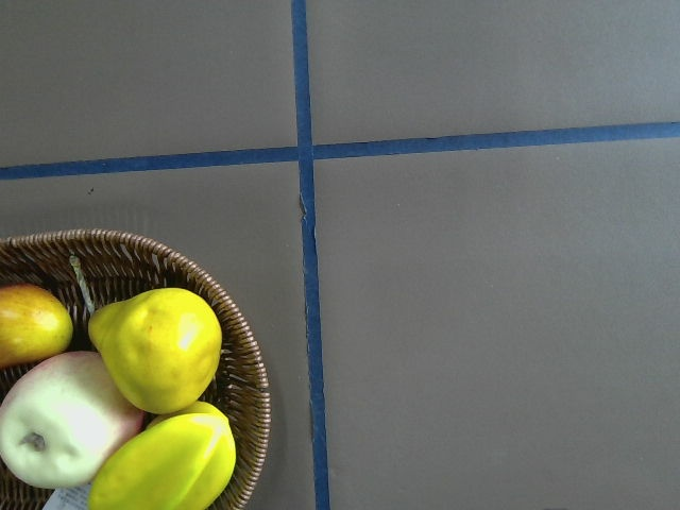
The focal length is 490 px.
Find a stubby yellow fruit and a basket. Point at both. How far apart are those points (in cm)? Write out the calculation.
Stubby yellow fruit: pixel (156, 339), depth ≈ 27.6 cm
Basket: pixel (123, 265), depth ≈ 33.7 cm
Offset across the image ≈ 6.1 cm
Depth offset = 33.7 - 27.6 = 6.1 cm
Total distance = √(offset across the image² + depth offset²) = √(6.1² + 6.1²) = 8.6 cm
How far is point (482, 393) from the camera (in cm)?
34.4
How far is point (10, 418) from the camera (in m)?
0.286
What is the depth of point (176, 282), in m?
0.331
